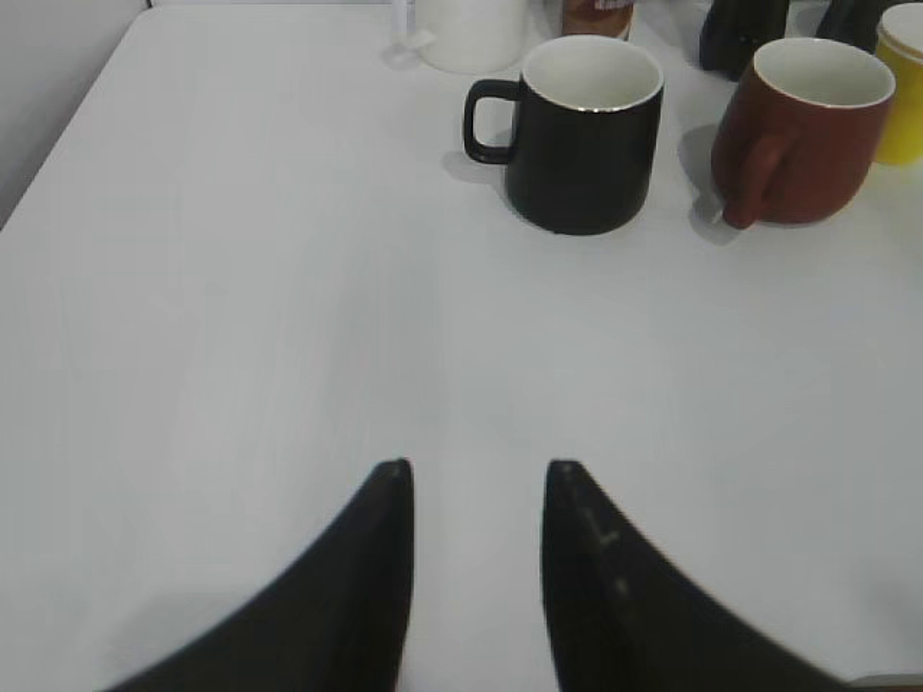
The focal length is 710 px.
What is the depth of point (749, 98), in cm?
40.8
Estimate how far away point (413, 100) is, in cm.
53.2
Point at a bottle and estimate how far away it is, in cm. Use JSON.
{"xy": [739, 28], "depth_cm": 53.0}
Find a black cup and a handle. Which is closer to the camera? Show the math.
Black cup: at (587, 92), depth ≈ 44.5 cm
Handle: at (760, 165), depth ≈ 39.4 cm
Compare the depths: 39.4 < 44.5
Closer: handle
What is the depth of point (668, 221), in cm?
43.8
